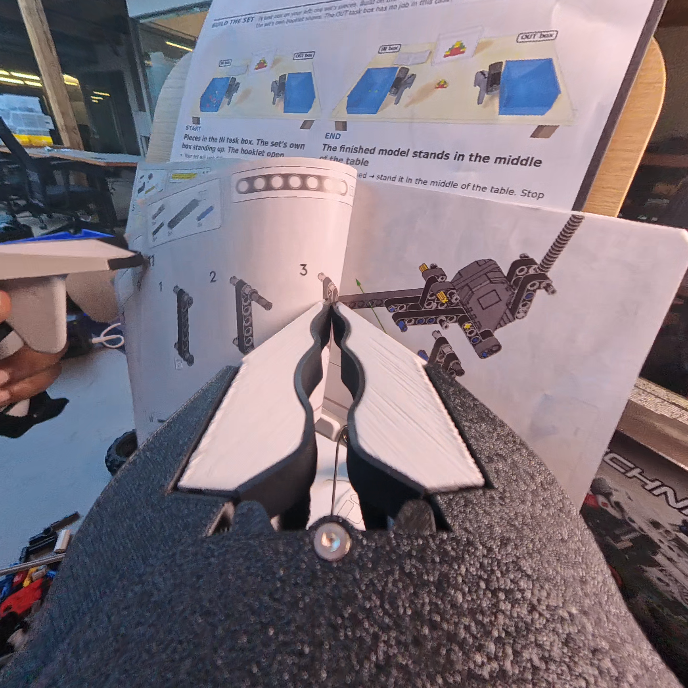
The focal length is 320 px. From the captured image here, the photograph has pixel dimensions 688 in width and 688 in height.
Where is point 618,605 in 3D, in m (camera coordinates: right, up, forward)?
(0.042, -0.040, 0.051)

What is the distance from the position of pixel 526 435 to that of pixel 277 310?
124 millimetres

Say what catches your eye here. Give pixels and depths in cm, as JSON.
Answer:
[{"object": "printed box", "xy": [654, 532], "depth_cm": 21.8}, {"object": "large printed instruction sheet", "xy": [428, 79], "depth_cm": 16.6}, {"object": "wooden board", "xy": [629, 153], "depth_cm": 13.6}, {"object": "open building booklet", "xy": [531, 367], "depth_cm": 14.2}]

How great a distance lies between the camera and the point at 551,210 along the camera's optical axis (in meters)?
0.140

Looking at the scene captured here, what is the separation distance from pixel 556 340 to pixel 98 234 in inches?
33.48

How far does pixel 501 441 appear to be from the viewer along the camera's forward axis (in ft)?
0.245

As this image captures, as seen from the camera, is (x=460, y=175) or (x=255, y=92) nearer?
(x=460, y=175)

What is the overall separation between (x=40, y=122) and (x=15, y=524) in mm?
5927

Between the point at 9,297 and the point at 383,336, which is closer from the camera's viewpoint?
the point at 383,336

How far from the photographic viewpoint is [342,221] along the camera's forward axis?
0.503 feet

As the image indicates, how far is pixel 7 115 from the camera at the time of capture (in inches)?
149.59

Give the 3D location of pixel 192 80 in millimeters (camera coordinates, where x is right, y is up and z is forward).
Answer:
(-119, 205, 241)

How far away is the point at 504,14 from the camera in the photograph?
153mm

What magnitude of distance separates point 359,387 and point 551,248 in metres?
0.111

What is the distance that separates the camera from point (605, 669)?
42 mm

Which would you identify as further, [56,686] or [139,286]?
[139,286]

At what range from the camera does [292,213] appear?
14.3cm

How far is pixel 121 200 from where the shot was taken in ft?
13.901
